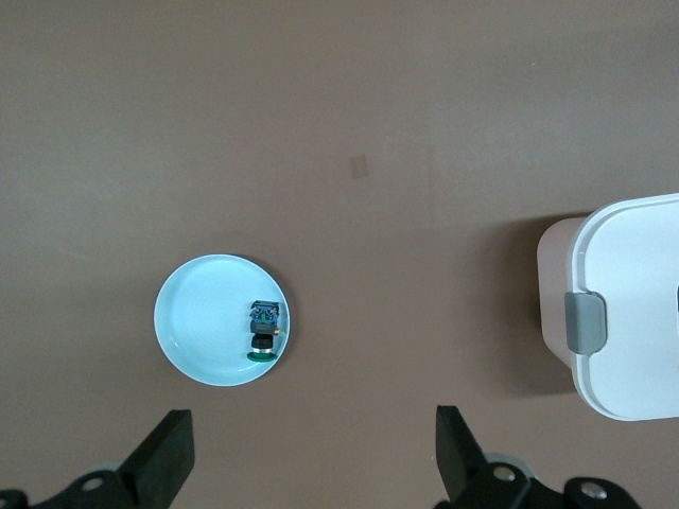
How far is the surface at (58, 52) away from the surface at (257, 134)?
Close to 27.7 centimeters.
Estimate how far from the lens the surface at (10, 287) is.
56.8 centimeters or so.
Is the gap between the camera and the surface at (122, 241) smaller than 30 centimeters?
nope
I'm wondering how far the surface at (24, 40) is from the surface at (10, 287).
Approximately 32.9 centimeters.
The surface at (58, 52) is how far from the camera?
Approximately 53.0 centimeters.
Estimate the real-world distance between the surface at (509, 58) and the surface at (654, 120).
The distance is about 20.9 centimeters.
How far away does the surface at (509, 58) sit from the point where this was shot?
Roughly 53.0 centimeters.
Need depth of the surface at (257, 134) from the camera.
Approximately 54.1 centimeters.
